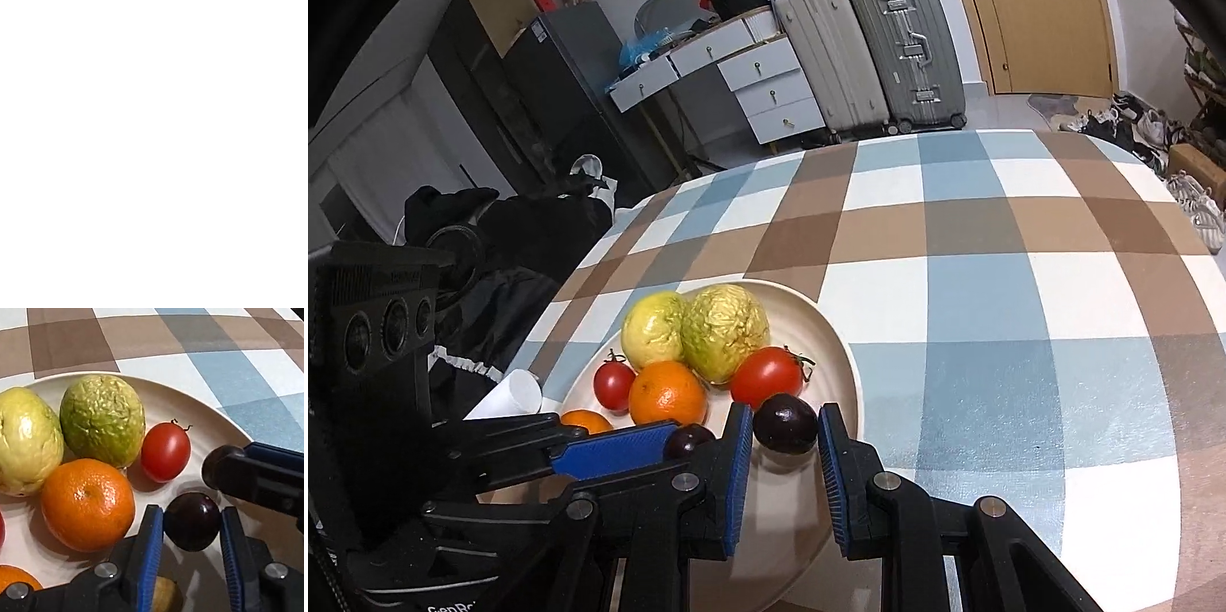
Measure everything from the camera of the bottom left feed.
Operator: How far away does the dark plum at x=192, y=533 sit from the point where this was shot? Report lengths in centimetres. Digits only.
Robot: 11.5
Operator: Before I do anything, I need to know how wide the dark plum at x=192, y=533 is. Report lengths in centimetres. Digits only.
Robot: 2.4
